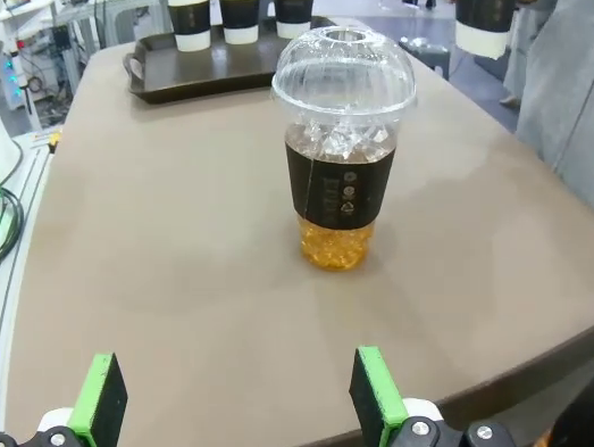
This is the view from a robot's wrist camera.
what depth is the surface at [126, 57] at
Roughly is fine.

61cm

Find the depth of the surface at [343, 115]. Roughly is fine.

22cm

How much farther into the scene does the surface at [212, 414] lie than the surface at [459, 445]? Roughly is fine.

15cm

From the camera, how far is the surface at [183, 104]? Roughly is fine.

54cm

